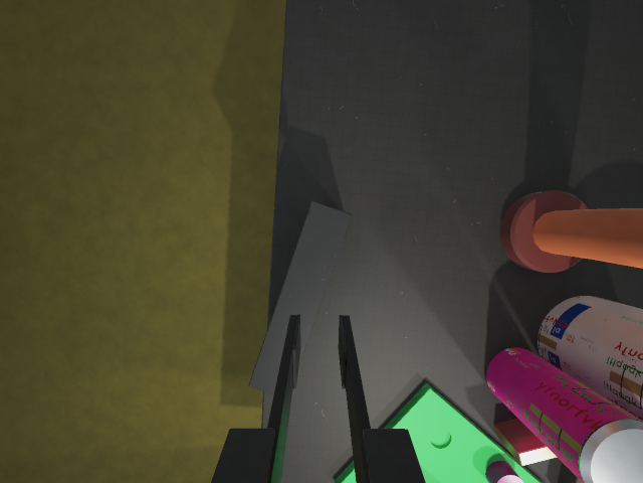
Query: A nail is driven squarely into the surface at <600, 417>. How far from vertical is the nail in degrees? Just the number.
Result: 90
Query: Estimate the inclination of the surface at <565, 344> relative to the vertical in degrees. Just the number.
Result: 0
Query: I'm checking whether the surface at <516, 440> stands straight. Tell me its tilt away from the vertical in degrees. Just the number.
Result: 0
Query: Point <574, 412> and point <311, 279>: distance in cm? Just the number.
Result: 23.9
